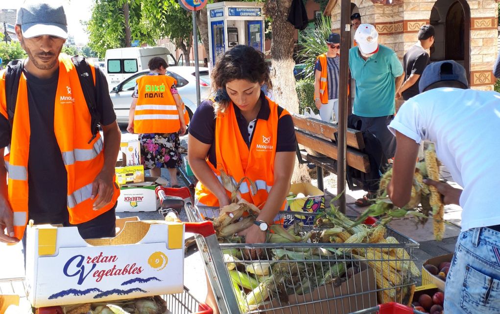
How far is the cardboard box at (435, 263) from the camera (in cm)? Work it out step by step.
Endpoints: (452, 253), (442, 290)
Real size ≈ 26.1 cm
Apparent size = √((452 − 442)² + (290 − 253)²) = 38 px
Focal length ≈ 490 px
Distance from the camera = focal length × real size / apparent size = 490 × 26.1 / 38 = 336.6 cm
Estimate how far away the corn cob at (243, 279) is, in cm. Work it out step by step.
Endpoints: (229, 272), (258, 285)
Real size ≈ 16.2 cm
Apparent size = √((258 − 229)² + (285 − 272)²) = 32 px
Distance from the camera = focal length × real size / apparent size = 490 × 16.2 / 32 = 248.1 cm
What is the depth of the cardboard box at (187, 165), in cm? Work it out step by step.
Endpoints: (183, 156), (190, 176)
Real size ≈ 31.2 cm
Apparent size = √((190 − 183)² + (176 − 156)²) = 21 px
Distance from the camera = focal length × real size / apparent size = 490 × 31.2 / 21 = 728.0 cm
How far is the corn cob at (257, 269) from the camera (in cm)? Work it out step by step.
Endpoints: (245, 266), (269, 266)
Real size ≈ 12.2 cm
Apparent size = 269 − 245 = 24 px
Distance from the camera = focal length × real size / apparent size = 490 × 12.2 / 24 = 249.1 cm
